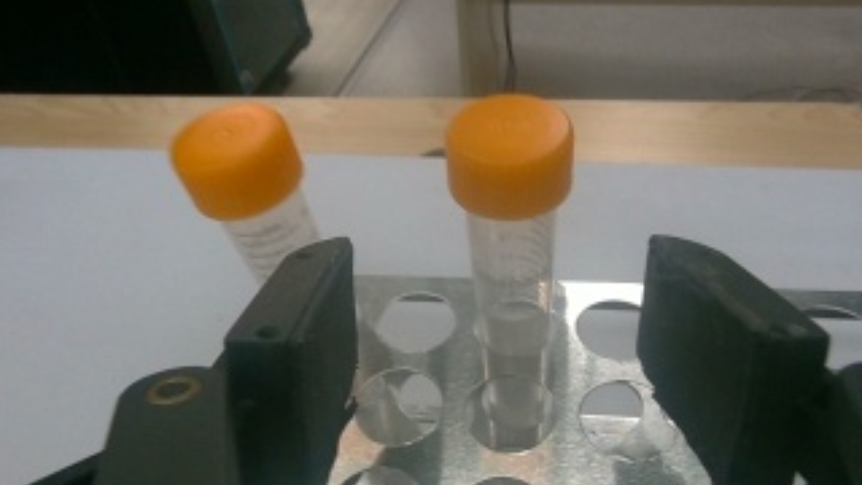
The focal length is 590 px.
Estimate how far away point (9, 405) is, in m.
0.222
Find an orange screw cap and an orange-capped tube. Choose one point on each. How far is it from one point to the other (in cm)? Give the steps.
Orange screw cap: pixel (510, 133), depth ≈ 9.2 cm
Orange-capped tube: pixel (238, 163), depth ≈ 9.5 cm
Difference in the image plane ≈ 4.4 cm
Depth difference = 9.5 - 9.2 = 0.3 cm
Total distance = √(difference in the image plane² + depth difference²) = √(4.4² + 0.3²) = 4.4 cm
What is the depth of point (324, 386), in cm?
8.4
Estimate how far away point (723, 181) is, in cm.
28.0
